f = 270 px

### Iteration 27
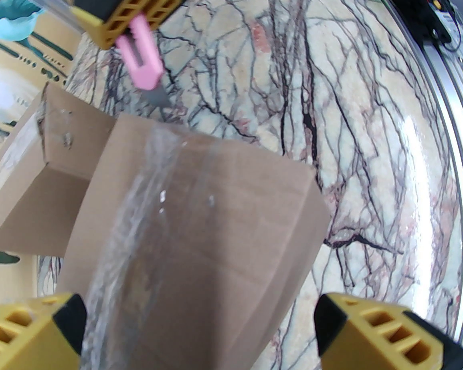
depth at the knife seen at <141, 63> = 6.0 inches.

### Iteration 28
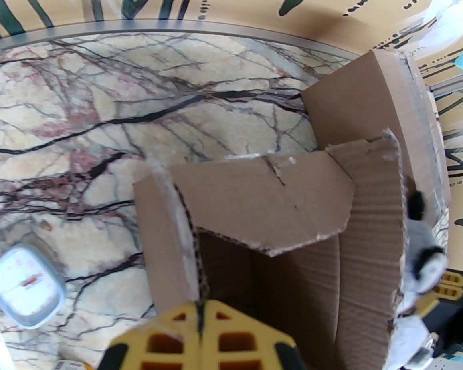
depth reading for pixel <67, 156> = 10.7 inches.

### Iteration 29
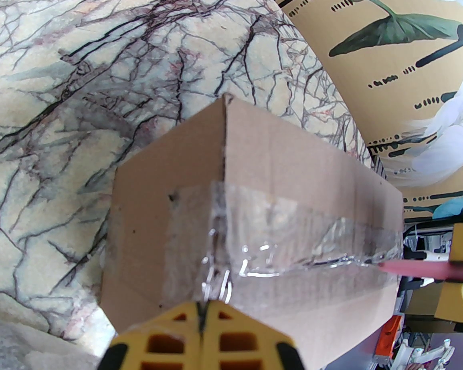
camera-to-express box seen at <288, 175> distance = 4.3 inches.
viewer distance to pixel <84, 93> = 8.3 inches.
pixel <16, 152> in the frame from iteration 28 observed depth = 9.7 inches.
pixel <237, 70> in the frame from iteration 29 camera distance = 13.2 inches.
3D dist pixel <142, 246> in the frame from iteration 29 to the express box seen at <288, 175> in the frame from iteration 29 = 3.2 inches.
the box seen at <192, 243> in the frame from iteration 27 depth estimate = 4.7 inches.
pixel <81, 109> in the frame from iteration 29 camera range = 8.2 inches.
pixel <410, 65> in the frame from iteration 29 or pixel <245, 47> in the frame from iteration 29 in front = Pixel <245, 47> in the frame from iteration 29.
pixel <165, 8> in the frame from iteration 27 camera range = 5.7 inches.
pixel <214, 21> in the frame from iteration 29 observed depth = 12.8 inches.
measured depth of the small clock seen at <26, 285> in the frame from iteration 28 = 8.5 inches.
